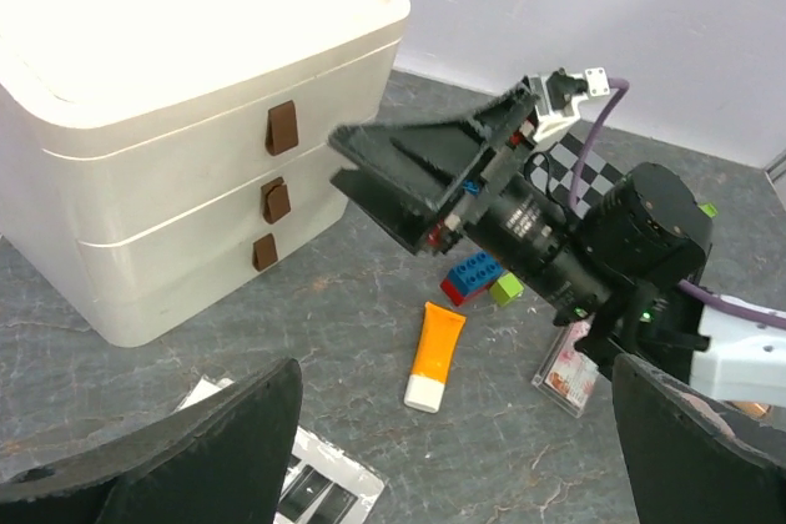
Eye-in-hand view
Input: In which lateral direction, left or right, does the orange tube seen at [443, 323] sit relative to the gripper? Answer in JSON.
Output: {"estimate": "left"}
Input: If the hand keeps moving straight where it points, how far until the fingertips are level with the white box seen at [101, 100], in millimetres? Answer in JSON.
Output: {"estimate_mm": 170}
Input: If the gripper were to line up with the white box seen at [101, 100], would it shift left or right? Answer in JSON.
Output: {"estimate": "left"}
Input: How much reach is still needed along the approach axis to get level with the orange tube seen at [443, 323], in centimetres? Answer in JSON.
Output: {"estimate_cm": 25.8}
